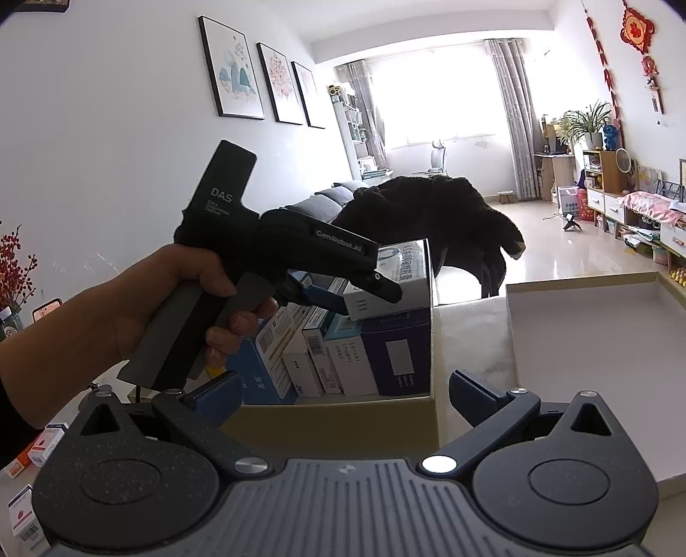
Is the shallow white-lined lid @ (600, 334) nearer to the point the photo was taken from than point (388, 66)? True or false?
True.
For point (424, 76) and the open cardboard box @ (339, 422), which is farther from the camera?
Point (424, 76).
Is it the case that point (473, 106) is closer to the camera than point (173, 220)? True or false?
False.
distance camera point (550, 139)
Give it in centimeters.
About 351cm.
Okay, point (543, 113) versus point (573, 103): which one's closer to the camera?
Point (573, 103).
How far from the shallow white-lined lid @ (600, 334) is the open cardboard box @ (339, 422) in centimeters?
About 32cm.
